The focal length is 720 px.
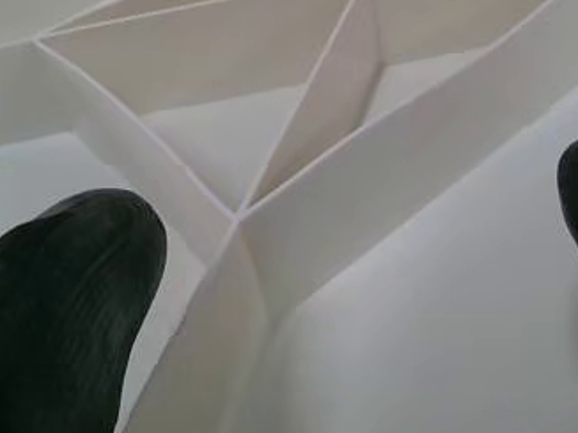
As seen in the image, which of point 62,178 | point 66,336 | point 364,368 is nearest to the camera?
point 66,336

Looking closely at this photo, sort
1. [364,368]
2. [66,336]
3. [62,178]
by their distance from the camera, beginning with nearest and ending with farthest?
[66,336] < [364,368] < [62,178]

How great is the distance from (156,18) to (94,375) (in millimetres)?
121

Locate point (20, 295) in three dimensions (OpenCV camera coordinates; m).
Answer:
(-0.026, 0.007, 0.070)

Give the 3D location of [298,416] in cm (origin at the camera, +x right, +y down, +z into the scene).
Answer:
(0.2, 3.3, 12.5)

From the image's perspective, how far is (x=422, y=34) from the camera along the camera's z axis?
7.47 inches

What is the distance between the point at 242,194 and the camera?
158 mm

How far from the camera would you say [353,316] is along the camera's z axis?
13.9cm

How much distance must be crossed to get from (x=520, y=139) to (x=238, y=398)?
0.09 metres

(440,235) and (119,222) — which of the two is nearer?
(119,222)

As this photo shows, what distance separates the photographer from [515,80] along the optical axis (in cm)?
16.3

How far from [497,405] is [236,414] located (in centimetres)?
4.3

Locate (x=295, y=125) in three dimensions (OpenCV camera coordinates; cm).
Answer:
(0.1, -2.0, 15.7)

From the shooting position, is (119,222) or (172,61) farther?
(172,61)

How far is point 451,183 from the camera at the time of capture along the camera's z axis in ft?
0.52

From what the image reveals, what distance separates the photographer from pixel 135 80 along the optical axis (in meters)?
0.18

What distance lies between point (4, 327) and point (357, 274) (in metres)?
0.09

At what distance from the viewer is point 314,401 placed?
12.7 cm

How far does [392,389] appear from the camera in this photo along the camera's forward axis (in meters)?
0.13

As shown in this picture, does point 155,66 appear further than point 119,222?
Yes

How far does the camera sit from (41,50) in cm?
17.8

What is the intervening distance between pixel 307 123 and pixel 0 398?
0.11 metres

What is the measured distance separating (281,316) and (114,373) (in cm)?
6.1
